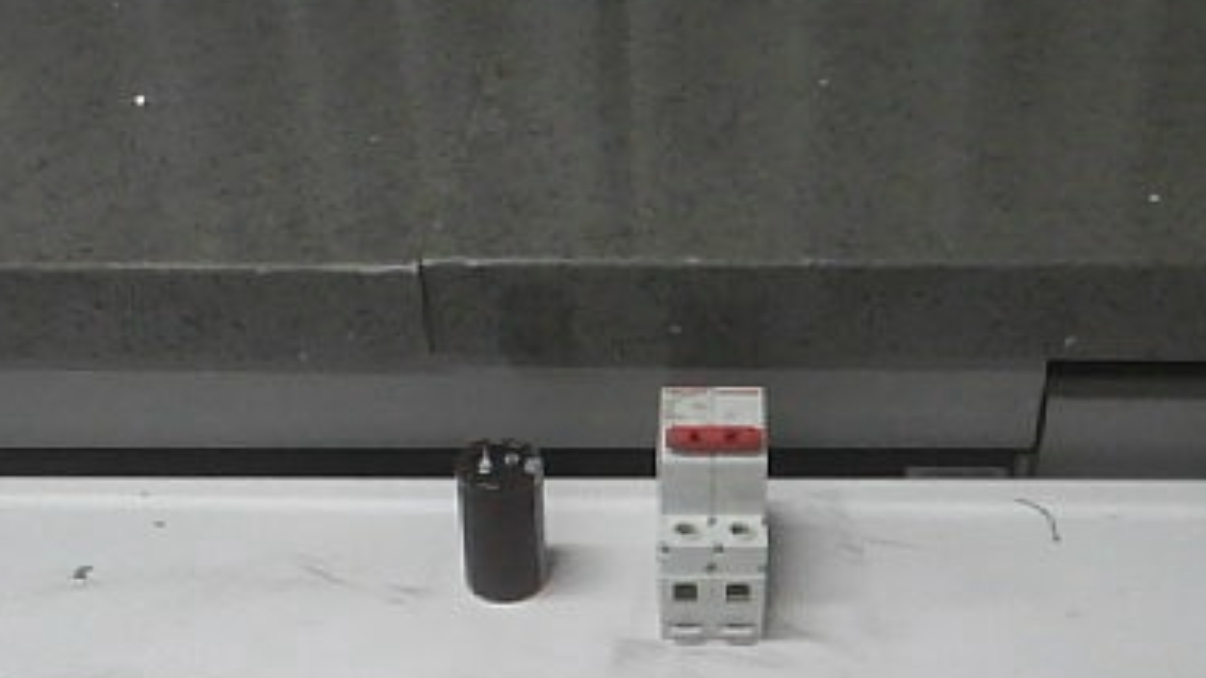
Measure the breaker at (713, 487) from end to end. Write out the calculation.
Physical span ≈ 8.4 cm
Endpoints: (713, 388), (713, 638)
Span in pixels = 638 - 388 = 250 px
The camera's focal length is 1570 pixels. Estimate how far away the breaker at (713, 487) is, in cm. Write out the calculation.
Depth = focal length * physical span / span in pixels = 1570 * 8.4 / 250 = 52.8 cm
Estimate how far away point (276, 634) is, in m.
0.545
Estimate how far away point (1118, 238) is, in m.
0.552
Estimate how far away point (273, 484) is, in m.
0.618
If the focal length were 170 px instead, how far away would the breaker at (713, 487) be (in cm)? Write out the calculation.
Depth = focal length * physical span / span in pixels = 170 * 8.4 / 250 = 5.7 cm
